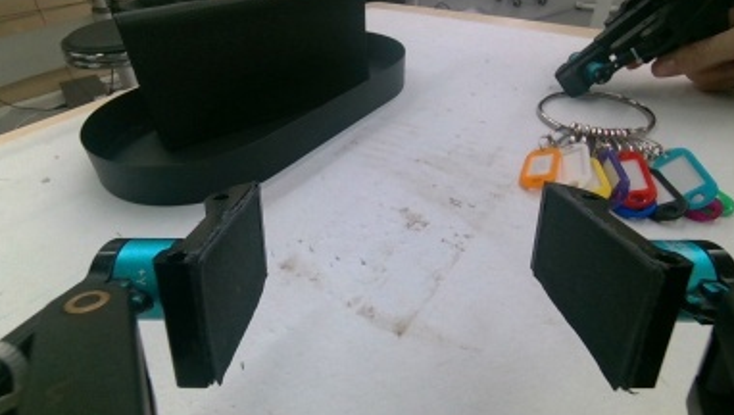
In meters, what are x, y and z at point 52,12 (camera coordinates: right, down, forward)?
(-1.276, -0.793, 1.650)

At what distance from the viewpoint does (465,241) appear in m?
0.226

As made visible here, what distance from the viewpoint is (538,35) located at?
53.6 centimetres

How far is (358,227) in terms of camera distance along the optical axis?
0.781ft

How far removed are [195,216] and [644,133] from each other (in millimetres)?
329

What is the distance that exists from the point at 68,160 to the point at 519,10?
338.8 cm

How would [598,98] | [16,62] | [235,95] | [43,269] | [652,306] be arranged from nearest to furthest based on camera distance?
1. [652,306]
2. [43,269]
3. [235,95]
4. [598,98]
5. [16,62]

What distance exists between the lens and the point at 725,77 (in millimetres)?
350

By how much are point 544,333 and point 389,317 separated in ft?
0.218

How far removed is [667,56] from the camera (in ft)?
1.121

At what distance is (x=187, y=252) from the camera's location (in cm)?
7.5

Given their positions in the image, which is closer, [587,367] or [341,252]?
[587,367]

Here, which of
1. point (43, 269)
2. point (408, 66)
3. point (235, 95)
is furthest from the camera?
point (408, 66)

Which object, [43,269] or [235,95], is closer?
[43,269]

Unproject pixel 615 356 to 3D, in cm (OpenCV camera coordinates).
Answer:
(4.6, 2.8, 7.7)

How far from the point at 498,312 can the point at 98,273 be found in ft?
0.519

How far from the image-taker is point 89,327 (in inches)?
2.37

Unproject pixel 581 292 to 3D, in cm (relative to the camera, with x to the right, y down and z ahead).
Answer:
(4.5, 1.8, 8.8)

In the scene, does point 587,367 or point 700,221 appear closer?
point 587,367

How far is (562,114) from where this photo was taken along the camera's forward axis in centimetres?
34.8

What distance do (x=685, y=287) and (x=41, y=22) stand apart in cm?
222.6

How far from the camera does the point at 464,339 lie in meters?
0.176

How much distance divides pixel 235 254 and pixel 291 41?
27.8 centimetres
